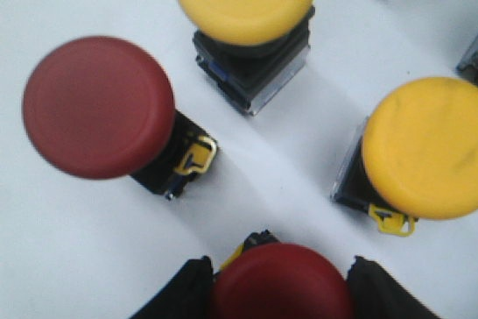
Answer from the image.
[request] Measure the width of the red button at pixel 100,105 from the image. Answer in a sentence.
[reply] The physical width of the red button at pixel 100,105 comes out to 3.8 centimeters.
